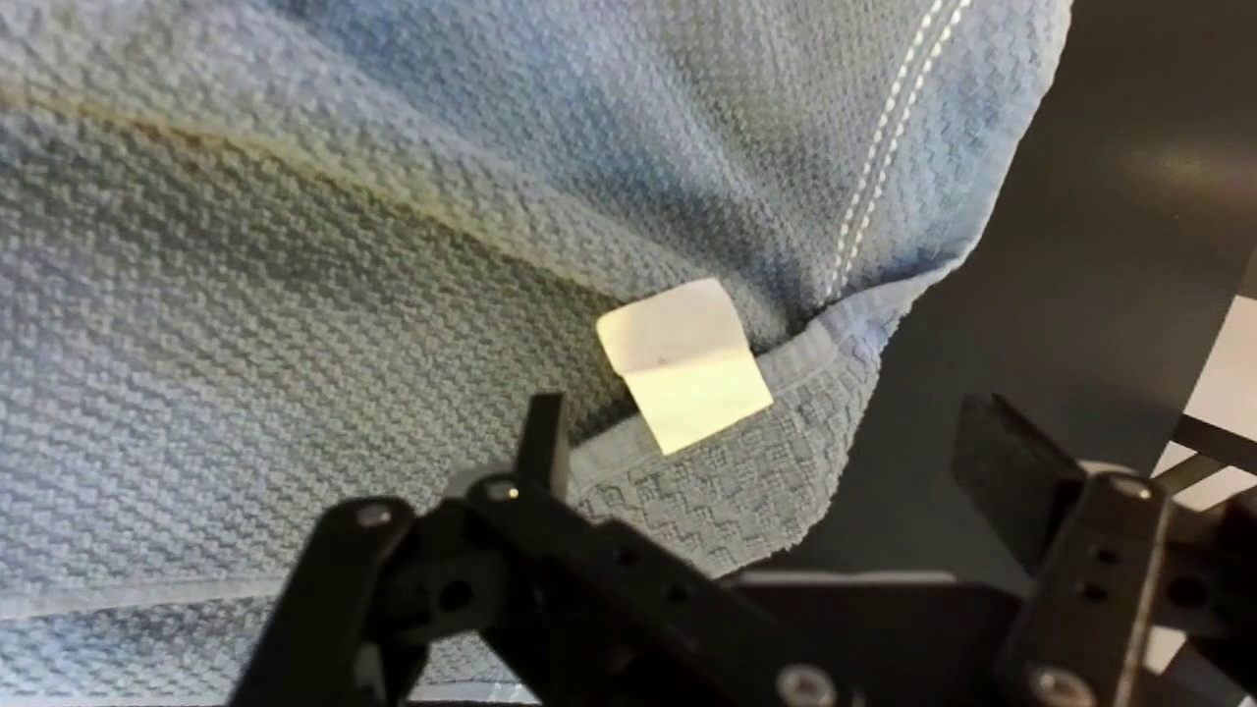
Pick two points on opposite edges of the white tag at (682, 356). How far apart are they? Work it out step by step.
Actual span ≈ 4.4 cm
Opposite edges: (655, 296), (716, 431)
Span in the image = √((716 − 655)² + (431 − 296)²) = 148 px
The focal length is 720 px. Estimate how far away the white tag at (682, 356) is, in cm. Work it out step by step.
Distance from the camera = focal length × actual span ÷ span in the image = 720 × 4.4 ÷ 148 = 21.4 cm
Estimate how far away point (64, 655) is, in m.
0.161
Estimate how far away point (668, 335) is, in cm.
20.2
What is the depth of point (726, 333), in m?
0.209
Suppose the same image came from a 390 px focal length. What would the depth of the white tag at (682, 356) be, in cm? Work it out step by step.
Distance from the camera = focal length × actual span ÷ span in the image = 390 × 4.4 ÷ 148 = 11.6 cm
